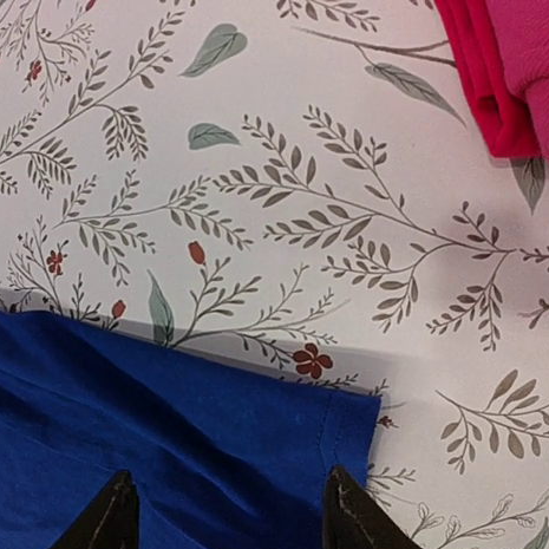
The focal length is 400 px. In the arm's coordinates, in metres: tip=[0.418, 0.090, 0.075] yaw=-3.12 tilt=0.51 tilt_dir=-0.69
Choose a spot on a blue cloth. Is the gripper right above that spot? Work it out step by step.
Blue cloth: at (2, 416)
Where the gripper would land: (290, 400)
Gap right in the image ≈ -0.195 m
Gap up in the image ≈ -0.051 m
Image right, in the arm's axes = (cos(yaw), sin(yaw)) = (cos(-3.12), sin(-3.12)) = (-1.000, -0.022)
Image up, in the arm's axes = (-sin(yaw), cos(yaw)) = (0.022, -1.000)
Move = gap right · image right + gap up · image up = -0.195 · (-1.000, -0.022) + (-0.051) · (0.022, -1.000) = (0.194, 0.055) m
Goal = tip + move = (0.418, 0.090) + (0.194, 0.055) = (0.612, 0.145) m
Distance to move = √(0.194² + 0.055²) = 0.202 m
Lined up (within 0.02 m)? 0.202 ≥ 0.02, so no
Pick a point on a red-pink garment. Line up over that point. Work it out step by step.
Red-pink garment: at (548, 73)
Where the gripper would land: (290, 400)
Gap right in the image ≈ 0.081 m
Gap up in the image ≈ 0.105 m
Image right, in the arm's axes = (cos(yaw), sin(yaw)) = (cos(-3.12), sin(-3.12)) = (-1.000, -0.022)
Image up, in the arm's axes = (-sin(yaw), cos(yaw)) = (0.022, -1.000)
Move = gap right · image right + gap up · image up = 0.081 · (-1.000, -0.022) + 0.105 · (0.022, -1.000) = (-0.079, -0.107) m
Goal = tip + move = (0.418, 0.090) + (-0.079, -0.107) = (0.339, -0.017) m
Distance to move = √((-0.079)² + (-0.107)²) = 0.133 m
Lined up before moving (within 0.02 m)? 0.133 ≥ 0.02, so no
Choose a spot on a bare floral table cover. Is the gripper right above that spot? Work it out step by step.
Bare floral table cover: at (254, 183)
Where the gripper would land: (290, 400)
Gap right in the image ≈ -0.016 m
Gap up in the image ≈ 0.082 m
Image right, in the arm's axes = (cos(yaw), sin(yaw)) = (cos(-3.12), sin(-3.12)) = (-1.000, -0.022)
Image up, in the arm's axes = (-sin(yaw), cos(yaw)) = (0.022, -1.000)
Move = gap right · image right + gap up · image up = -0.016 · (-1.000, -0.022) + 0.082 · (0.022, -1.000) = (0.018, -0.082) m
Goal = tip + move = (0.418, 0.090) + (0.018, -0.082) = (0.436, 0.008) m
Distance to move = √(0.018² + (-0.082)²) = 0.084 m
Lined up (within 0.02 m)? 0.084 ≥ 0.02, so no
